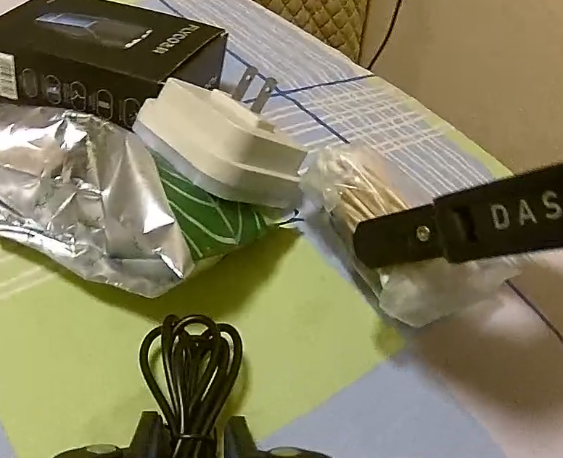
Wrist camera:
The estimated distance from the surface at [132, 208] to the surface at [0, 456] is 10 centimetres.
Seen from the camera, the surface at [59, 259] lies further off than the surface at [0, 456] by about 5 centimetres.
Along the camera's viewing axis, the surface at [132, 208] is 19 centimetres out.
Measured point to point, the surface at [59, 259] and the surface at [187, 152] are 7 centimetres apart.
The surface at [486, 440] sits 18 centimetres from the camera.
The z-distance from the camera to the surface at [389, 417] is 18 centimetres.
